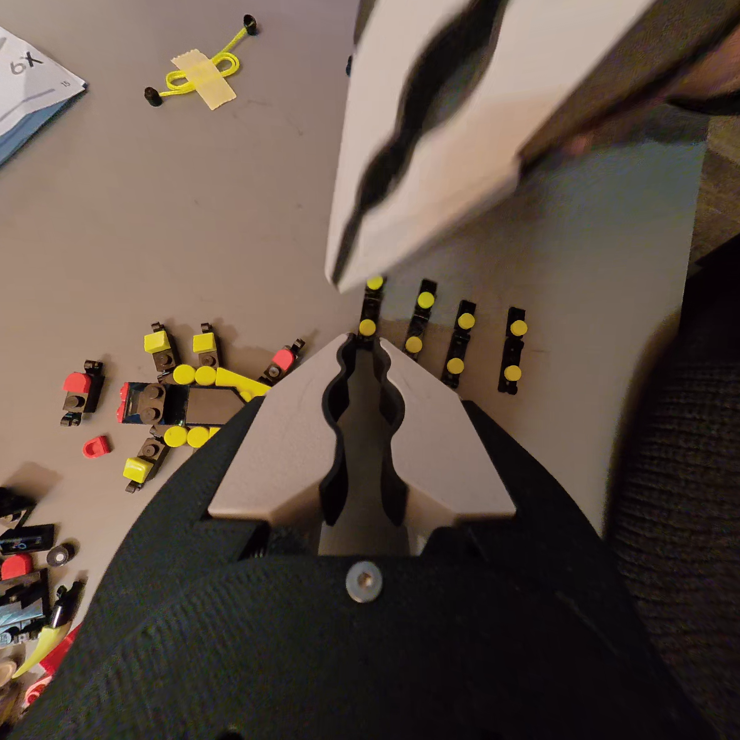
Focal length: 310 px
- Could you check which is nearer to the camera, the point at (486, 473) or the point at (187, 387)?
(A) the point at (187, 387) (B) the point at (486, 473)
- (B) the point at (486, 473)
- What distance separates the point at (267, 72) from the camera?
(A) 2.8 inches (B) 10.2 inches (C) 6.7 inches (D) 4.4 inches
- (C) 6.7 inches
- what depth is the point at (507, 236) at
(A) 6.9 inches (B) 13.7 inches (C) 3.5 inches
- (A) 6.9 inches
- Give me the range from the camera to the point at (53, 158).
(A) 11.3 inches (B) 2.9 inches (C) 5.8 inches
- (C) 5.8 inches
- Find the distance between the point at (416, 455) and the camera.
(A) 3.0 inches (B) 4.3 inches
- (A) 3.0 inches
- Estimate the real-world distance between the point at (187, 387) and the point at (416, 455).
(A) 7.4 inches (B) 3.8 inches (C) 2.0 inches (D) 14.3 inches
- (B) 3.8 inches
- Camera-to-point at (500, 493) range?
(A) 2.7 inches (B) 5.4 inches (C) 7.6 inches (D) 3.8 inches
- (A) 2.7 inches
